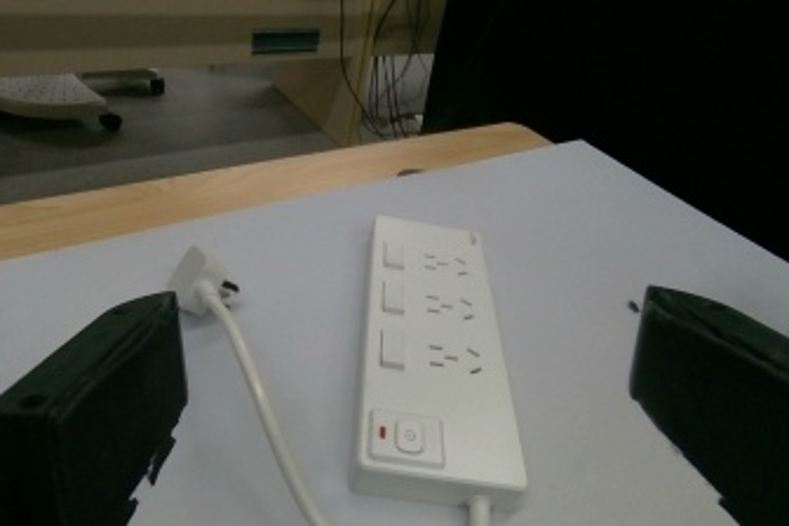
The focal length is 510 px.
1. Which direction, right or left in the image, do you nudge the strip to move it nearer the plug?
left
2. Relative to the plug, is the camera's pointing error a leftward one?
no
